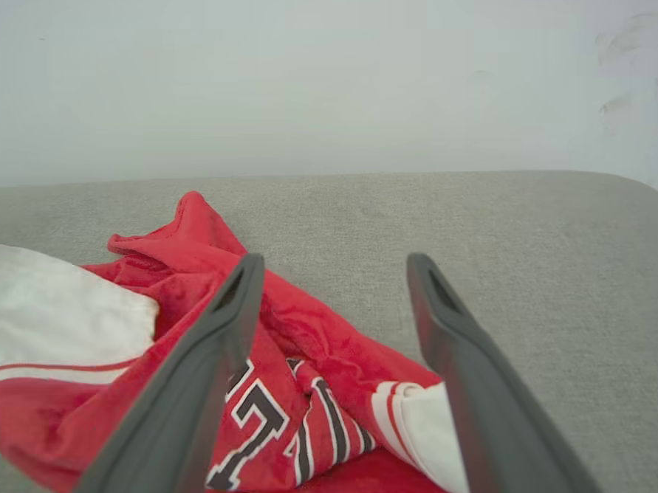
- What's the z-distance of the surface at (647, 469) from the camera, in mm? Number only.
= 178
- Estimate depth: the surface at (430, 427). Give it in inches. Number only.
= 5.9
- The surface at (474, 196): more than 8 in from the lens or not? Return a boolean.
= true
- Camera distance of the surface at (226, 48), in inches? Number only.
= 20.5
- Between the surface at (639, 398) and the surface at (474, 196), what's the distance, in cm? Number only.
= 23.2
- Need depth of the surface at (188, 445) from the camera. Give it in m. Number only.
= 0.061
